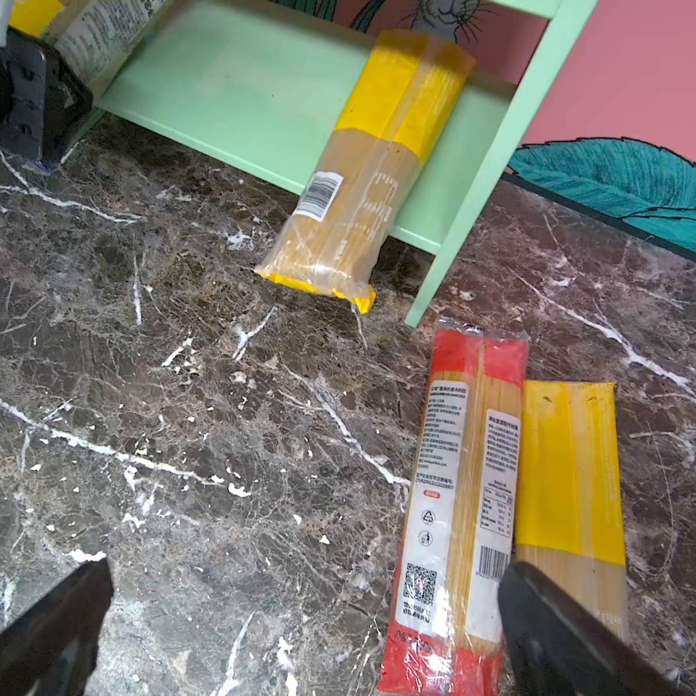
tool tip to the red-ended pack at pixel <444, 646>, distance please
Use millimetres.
About 260 millimetres straight-line.
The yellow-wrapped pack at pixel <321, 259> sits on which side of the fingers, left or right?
right
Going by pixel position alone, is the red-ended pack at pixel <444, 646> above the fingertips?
No.
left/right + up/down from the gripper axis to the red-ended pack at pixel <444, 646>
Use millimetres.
To center the red-ended pack at pixel <444, 646> on the tool axis, the gripper moves 105 millimetres right and 214 millimetres down.
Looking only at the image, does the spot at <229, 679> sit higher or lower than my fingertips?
In the image, the spot at <229, 679> appears lower than the fingertips.
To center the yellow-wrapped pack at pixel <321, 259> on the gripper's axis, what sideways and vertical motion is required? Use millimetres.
It's 15 millimetres right and 28 millimetres up in the gripper's frame.
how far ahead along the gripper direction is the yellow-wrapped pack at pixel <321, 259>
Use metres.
About 0.19 metres, forward only.
